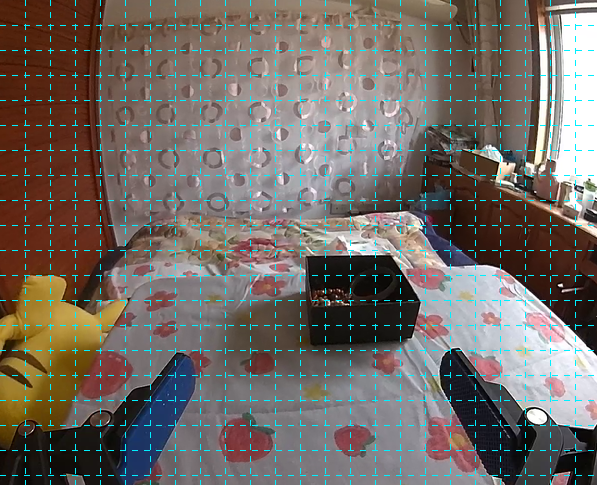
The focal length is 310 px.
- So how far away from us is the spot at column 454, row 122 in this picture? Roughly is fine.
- 2.13 meters
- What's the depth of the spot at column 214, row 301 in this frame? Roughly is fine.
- 0.43 meters
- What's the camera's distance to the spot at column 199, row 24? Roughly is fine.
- 1.61 meters
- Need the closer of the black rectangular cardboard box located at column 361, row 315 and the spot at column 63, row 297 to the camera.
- the black rectangular cardboard box located at column 361, row 315
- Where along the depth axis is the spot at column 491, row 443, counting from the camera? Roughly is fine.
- 0.06 meters
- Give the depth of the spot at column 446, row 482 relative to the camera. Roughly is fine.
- 0.17 meters
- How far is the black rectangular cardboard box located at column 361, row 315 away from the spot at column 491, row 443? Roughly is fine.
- 0.27 meters
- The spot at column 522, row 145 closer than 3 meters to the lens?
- yes
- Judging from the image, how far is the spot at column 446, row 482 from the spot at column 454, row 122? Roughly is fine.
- 2.57 meters
